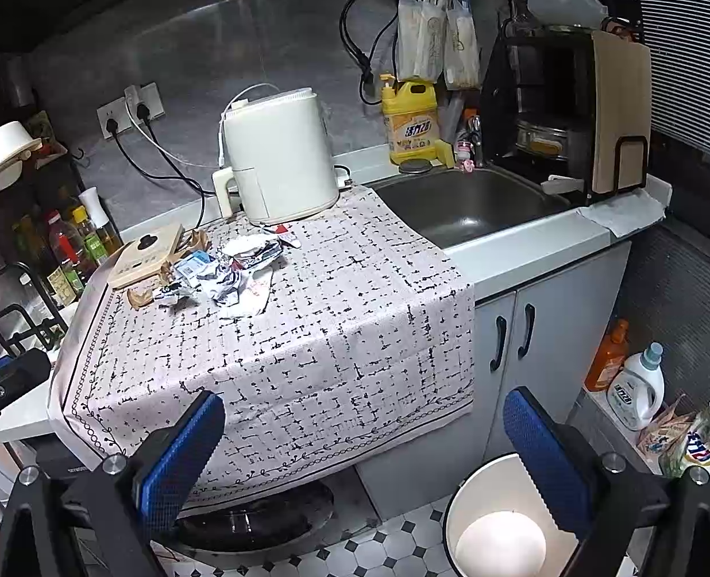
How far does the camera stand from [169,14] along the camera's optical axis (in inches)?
22.01

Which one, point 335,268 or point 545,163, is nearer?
point 335,268

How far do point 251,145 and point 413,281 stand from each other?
0.40 metres

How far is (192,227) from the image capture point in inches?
33.15

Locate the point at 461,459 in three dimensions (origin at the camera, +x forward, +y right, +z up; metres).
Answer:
(0.809, 0.273, -0.440)

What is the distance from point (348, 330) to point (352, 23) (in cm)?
76.3

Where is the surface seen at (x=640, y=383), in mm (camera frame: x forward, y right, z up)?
(641, 707, -236)

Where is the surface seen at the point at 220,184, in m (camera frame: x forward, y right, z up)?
(0.717, -0.296, 0.228)

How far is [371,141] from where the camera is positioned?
900mm

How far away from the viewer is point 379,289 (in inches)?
18.89

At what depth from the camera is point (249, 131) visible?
588 mm

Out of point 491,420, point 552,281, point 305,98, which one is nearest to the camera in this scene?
point 552,281

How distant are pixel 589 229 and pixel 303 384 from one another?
20.72 inches

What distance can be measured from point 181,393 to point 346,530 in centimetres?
79.6

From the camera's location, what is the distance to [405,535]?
37.01 inches

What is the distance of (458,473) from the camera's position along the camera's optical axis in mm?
872

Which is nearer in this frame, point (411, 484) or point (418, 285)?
point (418, 285)

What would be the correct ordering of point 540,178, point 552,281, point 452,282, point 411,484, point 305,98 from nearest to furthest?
point 452,282
point 552,281
point 305,98
point 540,178
point 411,484

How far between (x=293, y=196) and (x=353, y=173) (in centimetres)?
28.8

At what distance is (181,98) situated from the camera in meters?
0.69

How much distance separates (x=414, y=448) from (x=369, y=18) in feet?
3.37

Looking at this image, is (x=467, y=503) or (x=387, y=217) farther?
(x=387, y=217)

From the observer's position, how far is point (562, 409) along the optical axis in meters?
0.87
